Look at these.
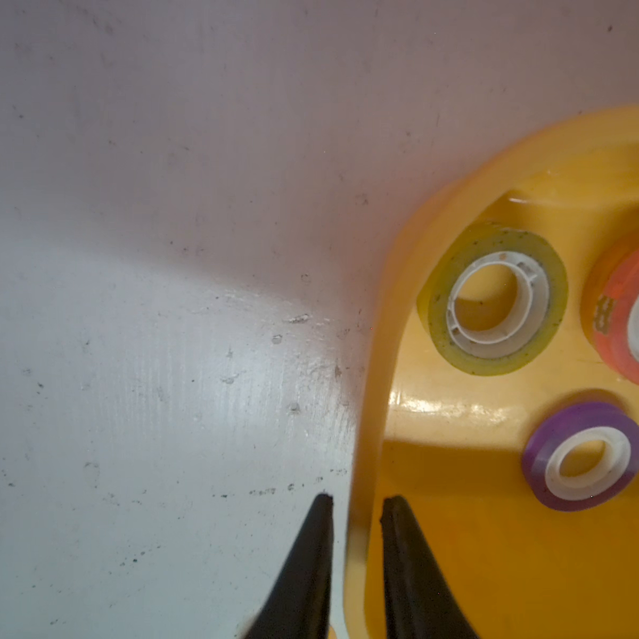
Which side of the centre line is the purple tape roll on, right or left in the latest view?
right

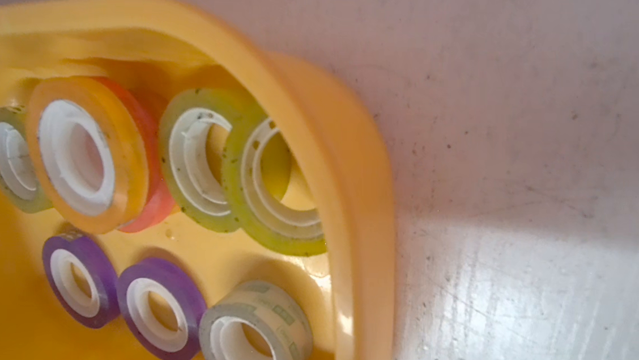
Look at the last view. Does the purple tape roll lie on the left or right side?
left

